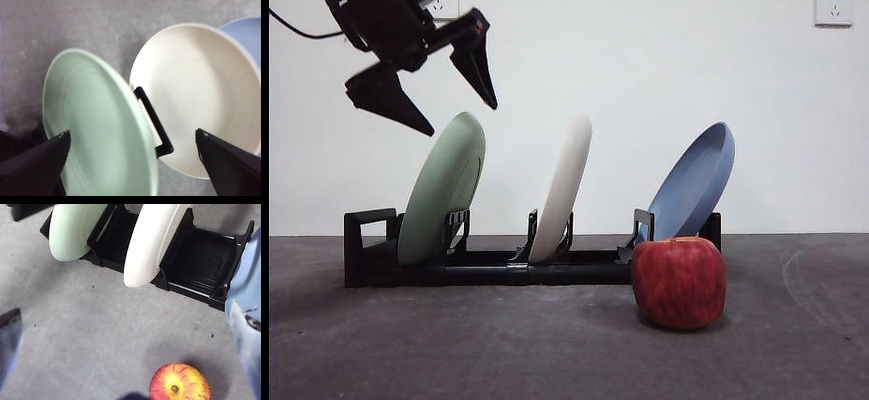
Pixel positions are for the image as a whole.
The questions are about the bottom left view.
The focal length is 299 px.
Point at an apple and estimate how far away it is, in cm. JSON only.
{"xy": [180, 391], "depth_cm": 34.3}
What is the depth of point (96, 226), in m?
0.493
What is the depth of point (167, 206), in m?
0.333
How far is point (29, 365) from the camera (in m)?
0.489
